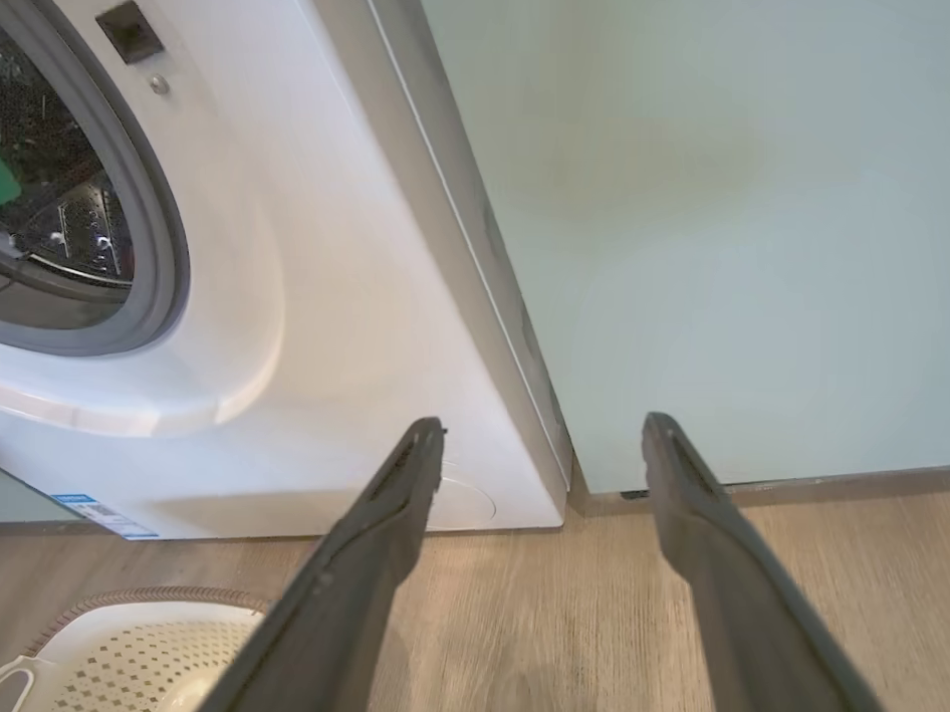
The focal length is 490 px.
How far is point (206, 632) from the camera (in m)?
0.435
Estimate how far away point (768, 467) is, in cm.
39.8
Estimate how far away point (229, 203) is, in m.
0.263
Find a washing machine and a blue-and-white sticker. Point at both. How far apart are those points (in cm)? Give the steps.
Washing machine: pixel (318, 290), depth: about 28.3 cm
Blue-and-white sticker: pixel (102, 513), depth: about 57.9 cm
Offset across the image: about 47.3 cm
Depth offset = 57.9 - 28.3 = 29.6 cm
Straight-line distance = sqrt(offset across the image^2 + depth offset^2) = sqrt(47.3^2 + 29.6^2) = 55.8 cm
